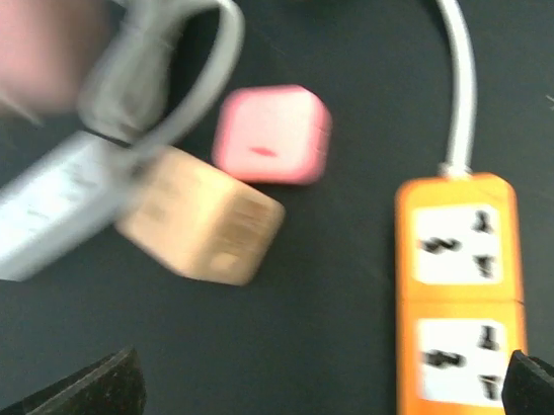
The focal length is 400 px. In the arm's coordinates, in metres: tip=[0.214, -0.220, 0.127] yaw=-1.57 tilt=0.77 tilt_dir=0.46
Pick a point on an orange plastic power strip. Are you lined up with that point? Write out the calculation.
Orange plastic power strip: at (461, 330)
Spot straight below the gripper: (407, 356)
Error right in the picture: about 0.024 m
Error up in the picture: about 0.012 m
Picture right, in the arm's axes = (cos(yaw), sin(yaw)) = (cos(-1.57), sin(-1.57)) = (0.001, -1.000)
Picture up, in the arm's axes = (-sin(yaw), cos(yaw)) = (1.000, 0.001)
Move = error right * picture right + error up * picture up = 0.024 * (0.001, -1.000) + 0.012 * (1.000, 0.001) = (0.012, -0.024) m
Target = tip + move = (0.214, -0.220) + (0.012, -0.024) = (0.226, -0.244) m
Length of the move = sqrt(0.012^2 + (-0.024)^2) = 0.027 m
Lined up (within 0.02 m)? 0.027 >= 0.02, so no
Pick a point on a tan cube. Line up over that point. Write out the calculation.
Tan cube: at (205, 224)
Spot straight below the gripper: (407, 356)
Error right in the picture: about -0.092 m
Error up in the picture: about 0.063 m
Picture right, in the arm's axes = (cos(yaw), sin(yaw)) = (cos(-1.57), sin(-1.57)) = (0.001, -1.000)
Picture up, in the arm's axes = (-sin(yaw), cos(yaw)) = (1.000, 0.001)
Move = error right * picture right + error up * picture up = -0.092 * (0.001, -1.000) + 0.063 * (1.000, 0.001) = (0.063, 0.092) m
Target = tip + move = (0.214, -0.220) + (0.063, 0.092) = (0.277, -0.128) m
Length of the move = sqrt(0.063^2 + 0.092^2) = 0.112 m
Already lined up (within 0.02 m)? 0.112 >= 0.02, so no
